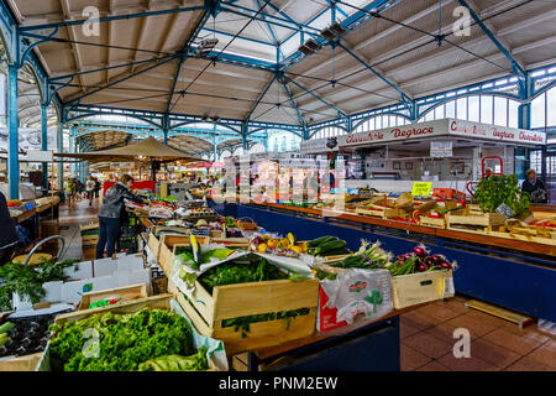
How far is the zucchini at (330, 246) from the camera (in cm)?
244.5
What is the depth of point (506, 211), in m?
3.77
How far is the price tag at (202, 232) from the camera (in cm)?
314.5
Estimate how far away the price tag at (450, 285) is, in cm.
207.8
